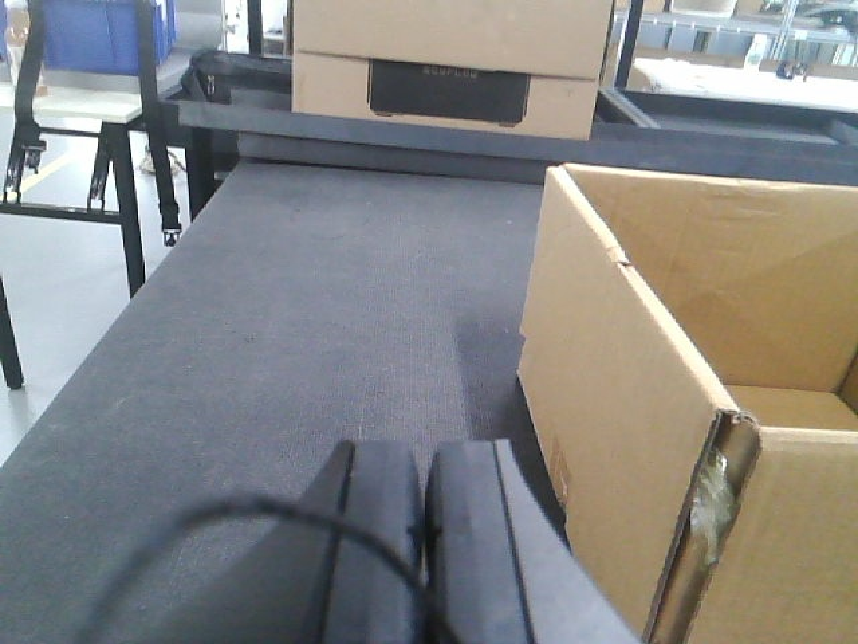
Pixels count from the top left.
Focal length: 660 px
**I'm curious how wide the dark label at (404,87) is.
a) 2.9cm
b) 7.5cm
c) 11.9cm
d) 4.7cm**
b) 7.5cm

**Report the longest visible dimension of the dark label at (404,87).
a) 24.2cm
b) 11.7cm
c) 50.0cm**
a) 24.2cm

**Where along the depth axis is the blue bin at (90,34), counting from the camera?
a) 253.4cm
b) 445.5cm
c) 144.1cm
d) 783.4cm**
c) 144.1cm

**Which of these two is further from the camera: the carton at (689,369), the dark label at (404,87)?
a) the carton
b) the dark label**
b) the dark label

